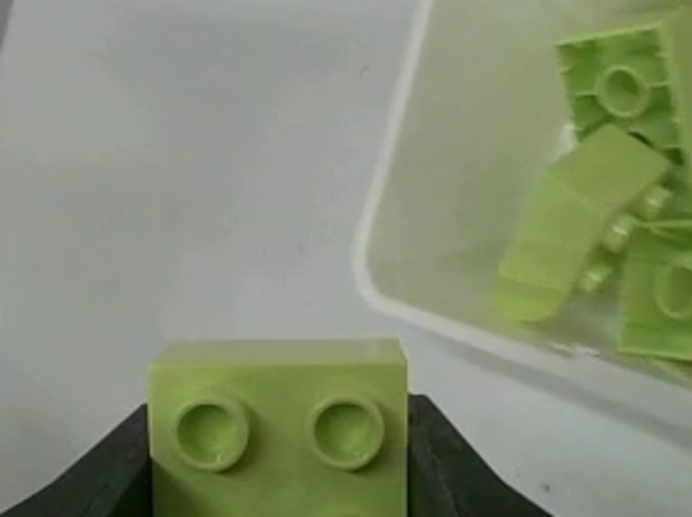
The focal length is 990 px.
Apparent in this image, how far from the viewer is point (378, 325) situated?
33.1 cm

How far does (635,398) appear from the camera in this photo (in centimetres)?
18.9

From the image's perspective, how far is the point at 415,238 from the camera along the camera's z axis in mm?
260

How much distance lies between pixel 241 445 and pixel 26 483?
0.420 meters

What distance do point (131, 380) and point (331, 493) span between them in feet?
1.096

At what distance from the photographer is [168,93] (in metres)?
0.454

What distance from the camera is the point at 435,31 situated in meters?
0.252

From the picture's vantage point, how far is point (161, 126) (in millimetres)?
455

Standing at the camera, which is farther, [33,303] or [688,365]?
[33,303]

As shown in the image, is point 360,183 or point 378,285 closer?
point 378,285

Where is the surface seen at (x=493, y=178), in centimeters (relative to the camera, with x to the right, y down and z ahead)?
(4.0, -2.2, 27.2)

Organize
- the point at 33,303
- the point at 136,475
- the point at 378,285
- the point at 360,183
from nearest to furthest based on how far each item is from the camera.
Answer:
the point at 136,475 < the point at 378,285 < the point at 360,183 < the point at 33,303

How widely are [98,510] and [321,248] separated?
263 mm

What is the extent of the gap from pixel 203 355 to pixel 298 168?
0.824 ft

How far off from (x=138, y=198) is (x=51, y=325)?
0.096 metres

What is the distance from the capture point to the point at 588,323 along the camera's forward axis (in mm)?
248

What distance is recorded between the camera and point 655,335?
230 millimetres

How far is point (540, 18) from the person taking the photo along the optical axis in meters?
0.266

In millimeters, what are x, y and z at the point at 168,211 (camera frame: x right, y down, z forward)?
(-79, -21, 438)

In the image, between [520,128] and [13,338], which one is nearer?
[520,128]

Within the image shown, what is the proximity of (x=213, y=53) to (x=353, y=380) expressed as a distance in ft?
1.092

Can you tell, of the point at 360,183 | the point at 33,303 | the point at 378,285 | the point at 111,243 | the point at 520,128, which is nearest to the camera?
the point at 378,285

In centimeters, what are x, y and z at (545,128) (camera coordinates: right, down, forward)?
(5.6, -3.6, 28.0)
